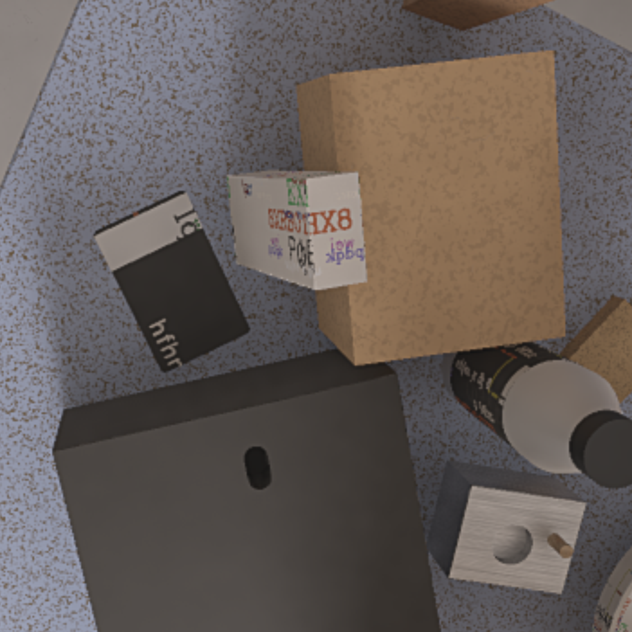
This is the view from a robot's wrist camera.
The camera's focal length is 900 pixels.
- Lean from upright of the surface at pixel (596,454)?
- 90 degrees
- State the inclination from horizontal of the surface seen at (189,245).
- 0 degrees
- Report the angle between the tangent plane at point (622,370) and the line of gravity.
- 76 degrees
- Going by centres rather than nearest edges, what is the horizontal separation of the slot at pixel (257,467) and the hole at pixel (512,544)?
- 6.2 inches
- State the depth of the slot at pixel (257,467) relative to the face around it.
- 0.8 inches
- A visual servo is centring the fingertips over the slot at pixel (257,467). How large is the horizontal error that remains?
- 3.5 inches
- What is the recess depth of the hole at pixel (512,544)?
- 0.3 inches
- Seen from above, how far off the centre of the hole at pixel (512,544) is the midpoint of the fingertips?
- 9.3 inches
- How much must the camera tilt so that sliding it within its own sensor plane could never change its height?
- 16 degrees
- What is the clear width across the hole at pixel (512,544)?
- 0.9 inches
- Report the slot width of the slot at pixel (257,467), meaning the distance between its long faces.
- 0.5 inches
